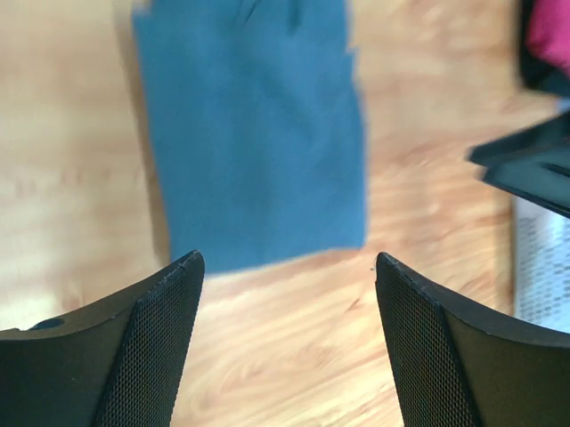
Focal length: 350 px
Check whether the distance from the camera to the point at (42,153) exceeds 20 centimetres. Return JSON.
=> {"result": true}
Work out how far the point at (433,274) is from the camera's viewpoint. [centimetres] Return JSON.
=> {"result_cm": 47.9}
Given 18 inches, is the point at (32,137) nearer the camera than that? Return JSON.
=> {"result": true}
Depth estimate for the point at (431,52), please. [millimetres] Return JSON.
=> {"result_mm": 439}
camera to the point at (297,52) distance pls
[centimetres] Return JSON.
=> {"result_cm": 31.0}
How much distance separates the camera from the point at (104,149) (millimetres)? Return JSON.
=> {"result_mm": 260}
